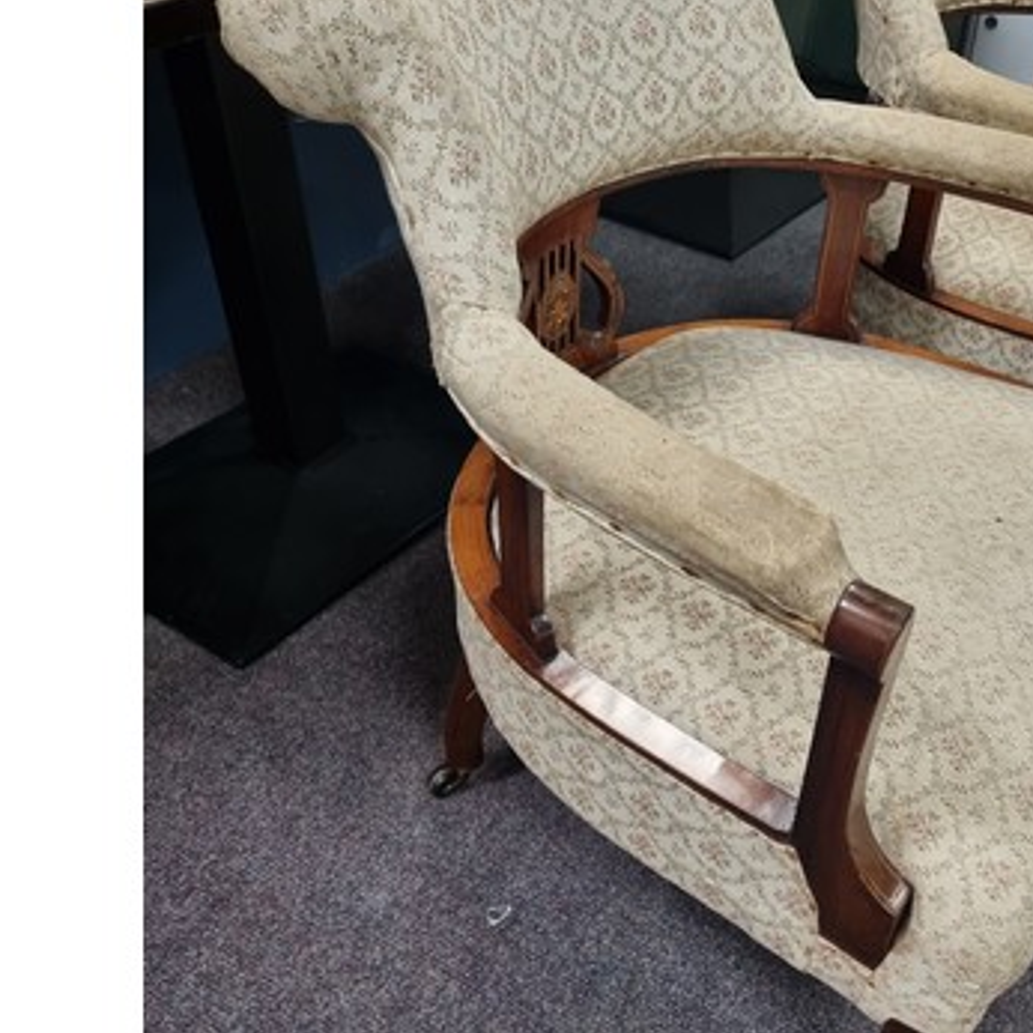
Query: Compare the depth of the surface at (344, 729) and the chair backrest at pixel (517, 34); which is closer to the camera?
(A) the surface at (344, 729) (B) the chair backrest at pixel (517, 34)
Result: (B)
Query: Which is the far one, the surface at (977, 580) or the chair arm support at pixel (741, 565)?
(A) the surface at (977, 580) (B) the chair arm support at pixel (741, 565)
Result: (A)
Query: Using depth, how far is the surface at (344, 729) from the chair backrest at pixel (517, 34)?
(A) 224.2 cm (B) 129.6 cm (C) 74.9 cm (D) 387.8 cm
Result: (C)
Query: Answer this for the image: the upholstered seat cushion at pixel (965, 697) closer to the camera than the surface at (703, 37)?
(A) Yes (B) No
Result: (A)
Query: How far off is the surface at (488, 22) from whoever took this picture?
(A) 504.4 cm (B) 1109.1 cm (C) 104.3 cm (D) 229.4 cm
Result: (C)
